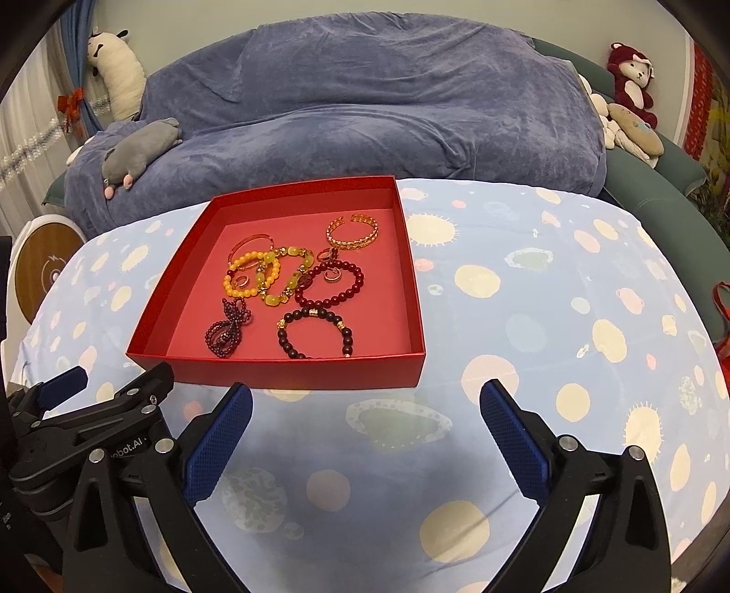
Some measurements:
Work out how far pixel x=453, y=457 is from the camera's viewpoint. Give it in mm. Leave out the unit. 167
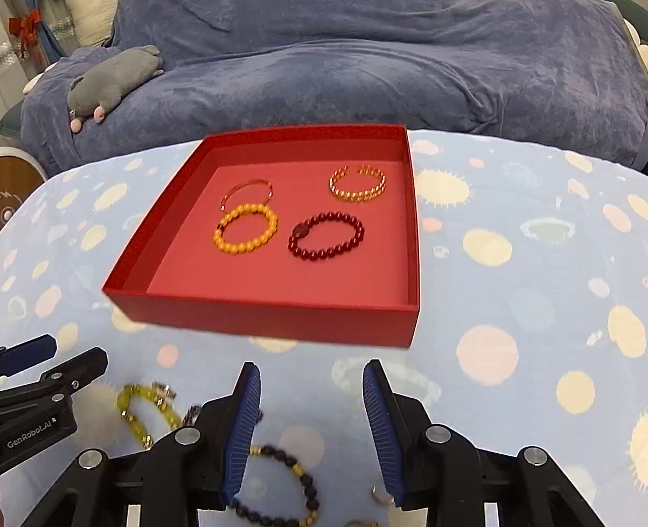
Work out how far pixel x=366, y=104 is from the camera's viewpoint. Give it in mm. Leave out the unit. 780
